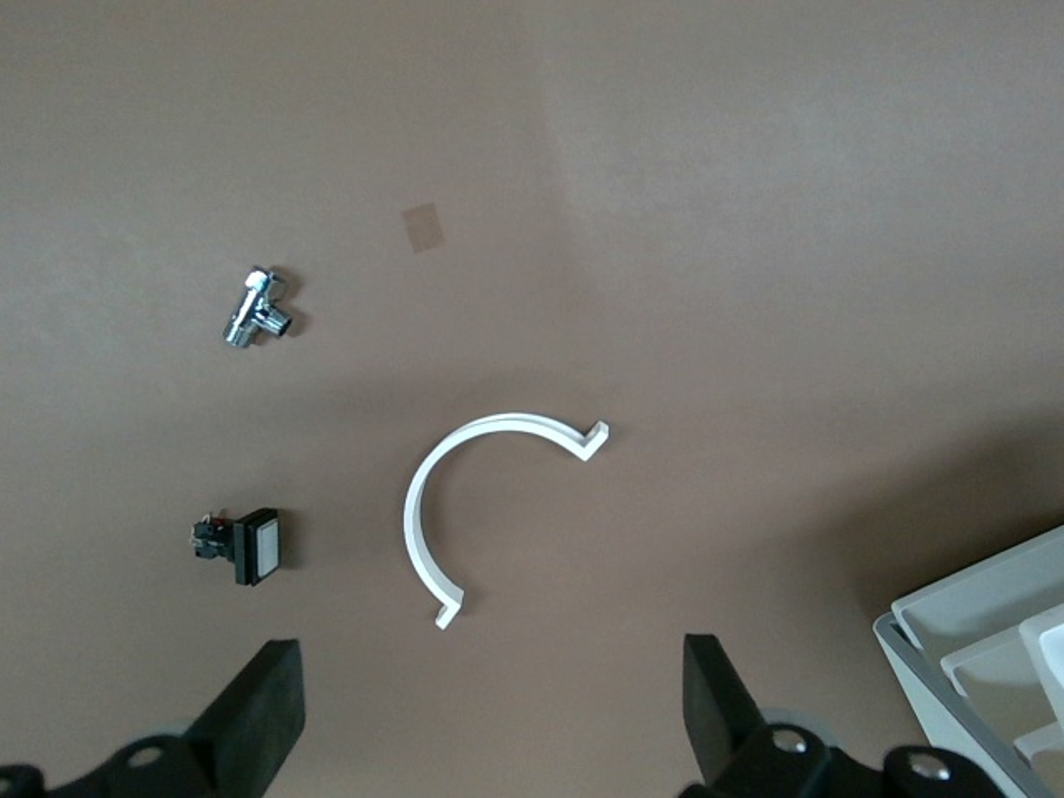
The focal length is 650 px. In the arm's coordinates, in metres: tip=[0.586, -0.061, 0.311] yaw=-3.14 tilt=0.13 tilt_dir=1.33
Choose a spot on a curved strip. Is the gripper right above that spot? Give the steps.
Curved strip: at (507, 423)
Going straight down, the gripper lands at: (536, 401)
Offset right in the picture ≈ -0.020 m
Offset up in the picture ≈ -0.013 m
Picture right, in the arm's axes = (cos(yaw), sin(yaw)) = (cos(-3.14), sin(-3.14)) = (-1.000, -0.002)
Picture up, in the arm's axes = (-sin(yaw), cos(yaw)) = (0.002, -1.000)
Move = offset right * picture right + offset up * picture up = -0.020 * (-1.000, -0.002) + (-0.013) * (0.002, -1.000) = (0.020, 0.013) m
Goal = tip + move = (0.586, -0.061) + (0.020, 0.013) = (0.606, -0.048) m
Distance to move = sqrt(0.020^2 + 0.013^2) = 0.024 m
Lined up (within 0.02 m)? 0.024 >= 0.02, so no
